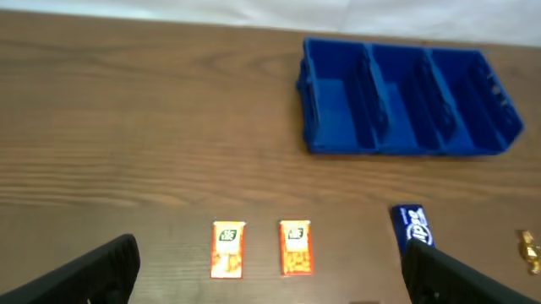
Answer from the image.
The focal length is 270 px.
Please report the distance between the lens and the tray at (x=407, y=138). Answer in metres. 0.435 m
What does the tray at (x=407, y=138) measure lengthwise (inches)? 11.8 in
